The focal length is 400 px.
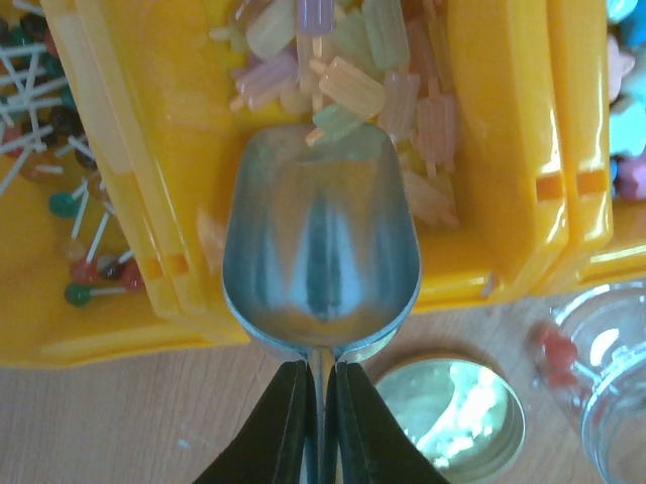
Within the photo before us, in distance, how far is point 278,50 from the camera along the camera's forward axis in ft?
0.541

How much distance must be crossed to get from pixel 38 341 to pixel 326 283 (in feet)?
0.549

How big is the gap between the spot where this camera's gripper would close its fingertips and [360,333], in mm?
16

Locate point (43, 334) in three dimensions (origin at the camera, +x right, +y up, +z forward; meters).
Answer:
(-0.138, -0.045, 0.196)

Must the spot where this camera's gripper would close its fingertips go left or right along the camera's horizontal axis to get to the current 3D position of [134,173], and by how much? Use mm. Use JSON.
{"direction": "left", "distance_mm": 56}

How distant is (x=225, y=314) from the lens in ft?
0.450

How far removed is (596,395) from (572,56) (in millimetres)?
181

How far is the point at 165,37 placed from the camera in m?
0.135

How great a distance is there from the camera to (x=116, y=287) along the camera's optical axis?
0.214 meters

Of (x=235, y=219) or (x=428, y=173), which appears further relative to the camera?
(x=428, y=173)

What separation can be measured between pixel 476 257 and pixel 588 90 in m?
0.073

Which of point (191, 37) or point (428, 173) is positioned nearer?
point (191, 37)

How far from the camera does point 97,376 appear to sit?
24.3cm

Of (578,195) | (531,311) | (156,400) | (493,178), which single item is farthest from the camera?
(156,400)

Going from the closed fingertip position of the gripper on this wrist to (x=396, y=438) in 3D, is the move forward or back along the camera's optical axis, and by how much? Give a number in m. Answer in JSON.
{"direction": "back", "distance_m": 0.036}

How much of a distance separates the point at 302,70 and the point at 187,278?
9.8 centimetres

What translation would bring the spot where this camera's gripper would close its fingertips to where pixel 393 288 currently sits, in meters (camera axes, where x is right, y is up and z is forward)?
(0.019, 0.022, 0.010)

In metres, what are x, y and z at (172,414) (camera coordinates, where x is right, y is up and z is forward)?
(-0.092, -0.107, 0.245)

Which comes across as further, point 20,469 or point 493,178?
point 20,469

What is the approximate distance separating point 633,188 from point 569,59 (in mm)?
93

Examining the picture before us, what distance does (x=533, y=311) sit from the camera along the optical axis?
195 millimetres

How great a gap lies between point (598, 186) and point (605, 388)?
0.148 meters

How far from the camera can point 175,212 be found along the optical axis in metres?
0.122

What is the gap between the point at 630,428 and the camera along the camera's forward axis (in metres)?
0.206

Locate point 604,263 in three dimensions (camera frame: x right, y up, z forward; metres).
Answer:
(0.102, -0.007, 0.140)

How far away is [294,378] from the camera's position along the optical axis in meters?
0.080

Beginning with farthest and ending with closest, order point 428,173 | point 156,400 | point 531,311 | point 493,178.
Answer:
point 156,400, point 531,311, point 428,173, point 493,178
